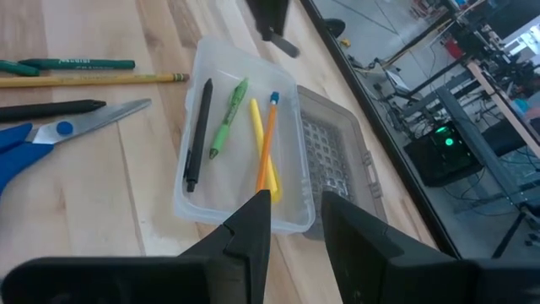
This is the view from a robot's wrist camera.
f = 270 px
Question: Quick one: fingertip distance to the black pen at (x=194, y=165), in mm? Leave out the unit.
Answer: 161

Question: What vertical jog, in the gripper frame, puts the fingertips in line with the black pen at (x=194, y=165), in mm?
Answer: 42 down

